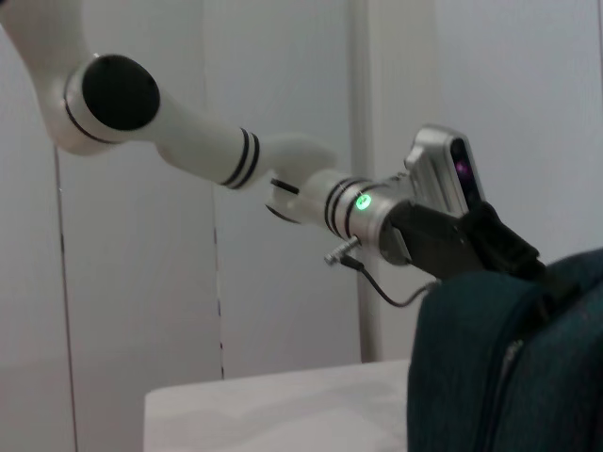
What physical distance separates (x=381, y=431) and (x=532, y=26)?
60.5cm

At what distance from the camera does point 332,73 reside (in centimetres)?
154.4

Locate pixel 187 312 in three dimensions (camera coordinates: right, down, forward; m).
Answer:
(-0.338, 0.238, 1.606)

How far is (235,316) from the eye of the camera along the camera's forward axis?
5.346ft

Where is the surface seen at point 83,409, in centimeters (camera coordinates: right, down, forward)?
(-60.2, 48.7, 154.3)

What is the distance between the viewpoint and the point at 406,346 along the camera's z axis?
4.808ft

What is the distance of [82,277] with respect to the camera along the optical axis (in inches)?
60.30

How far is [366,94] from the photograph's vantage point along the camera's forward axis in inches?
59.58

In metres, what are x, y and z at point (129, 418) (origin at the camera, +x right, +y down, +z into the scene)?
(-0.489, 0.524, 1.577)

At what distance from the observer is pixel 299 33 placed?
152.0 centimetres

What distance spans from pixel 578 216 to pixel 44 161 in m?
1.28

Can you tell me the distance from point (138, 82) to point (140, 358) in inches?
49.31

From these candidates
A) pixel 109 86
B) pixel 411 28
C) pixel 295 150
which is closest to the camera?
pixel 109 86

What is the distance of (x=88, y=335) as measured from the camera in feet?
5.06

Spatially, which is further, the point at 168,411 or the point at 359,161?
the point at 359,161

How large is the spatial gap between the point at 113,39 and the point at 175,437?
1.21 m

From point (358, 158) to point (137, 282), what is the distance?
2.290 ft

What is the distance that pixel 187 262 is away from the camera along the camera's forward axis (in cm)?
159.5

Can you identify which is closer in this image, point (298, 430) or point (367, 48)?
point (298, 430)

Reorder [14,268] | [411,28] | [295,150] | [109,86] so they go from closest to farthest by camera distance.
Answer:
[109,86] < [295,150] < [411,28] < [14,268]

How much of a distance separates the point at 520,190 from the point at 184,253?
99.1cm

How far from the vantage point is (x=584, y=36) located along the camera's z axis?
0.73 m

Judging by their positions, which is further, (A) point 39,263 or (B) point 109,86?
(A) point 39,263
